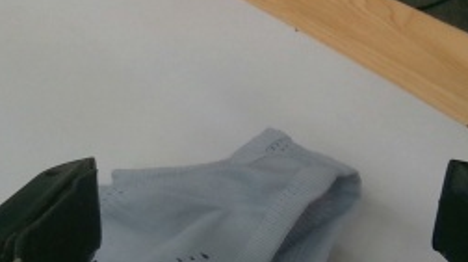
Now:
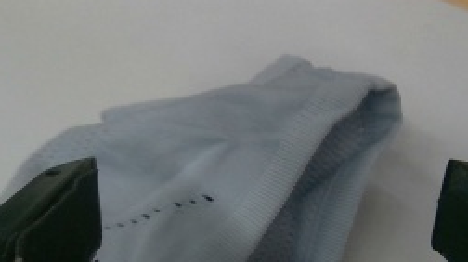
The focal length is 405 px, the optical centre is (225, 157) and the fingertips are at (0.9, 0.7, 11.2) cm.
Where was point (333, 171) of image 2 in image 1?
[305, 235]
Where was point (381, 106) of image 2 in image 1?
[346, 186]
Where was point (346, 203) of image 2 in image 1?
out of view
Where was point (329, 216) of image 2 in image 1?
out of view
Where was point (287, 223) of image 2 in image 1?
out of view
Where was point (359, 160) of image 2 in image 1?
[327, 228]
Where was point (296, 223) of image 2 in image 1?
out of view
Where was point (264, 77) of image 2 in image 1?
[252, 151]
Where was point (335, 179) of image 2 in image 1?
[306, 242]
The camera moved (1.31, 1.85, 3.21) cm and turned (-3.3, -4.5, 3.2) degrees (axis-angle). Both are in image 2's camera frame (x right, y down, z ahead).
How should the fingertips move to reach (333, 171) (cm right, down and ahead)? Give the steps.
Match in image 1: (305, 235)
Lens distortion: small
Corrected for the turn = (305, 235) rotated by (3.3, 4.5, -3.2) degrees = (341, 207)
Parallax in y = 207 − 171 = 36 px
Pixels from centre = 207 − 157 = 50 px
Depth = (focal length × move down − pixels from centre × move ahead) ÷ parallax = (405 × 1.85 − 50 × 3.21) ÷ 36 = (749.25 − 160.5) ÷ 36 = 588.75 ÷ 36 = 16.4 cm
Right of the camera = (x − centre x) × depth ÷ focal length = (333 − 225) × 16.4 ÷ 405 = 4.4 cm
Down from the camera = (y − centre y) × depth ÷ focal length = (171 − 157) × 16.4 ÷ 405 = 0.6 cm
From the fingertips = (right, down, depth) − fingertips = (4.4, 0.6, 16.4) − (0.9, 0.7, 11.2) = (3.5, -0.1, 5.2) cm
Between the fingers? no
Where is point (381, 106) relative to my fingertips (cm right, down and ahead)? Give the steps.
Match in image 1: (346, 186)
Lens distortion: small
Corrected for the turn = (346, 186) rotated by (3.3, 4.5, -3.2) degrees = (382, 155)
Parallax in y = 155 − 106 = 49 px
Pixels from centre = 155 − 157 = -2 px
Depth = (focal length × move down − pixels from centre × move ahead) ÷ parallax = (405 × 1.85 − (-2) × 3.21) ÷ 49 = (749.25 − (-6.42)) ÷ 49 = 755.67 ÷ 49 = 15.4 cm
Right of the camera = (x − centre x) × depth ÷ focal length = (381 − 225) × 15.4 ÷ 405 = 5.9 cm
Down from the camera = (y − centre y) × depth ÷ focal length = (106 − 157) × 15.4 ÷ 405 = -1.9 cm
From the fingertips = (right, down, depth) − fingertips = (5.9, -1.9, 15.4) − (0.9, 0.7, 11.2) = (5.0, -2.6, 4.2) cm
Between the fingers? no
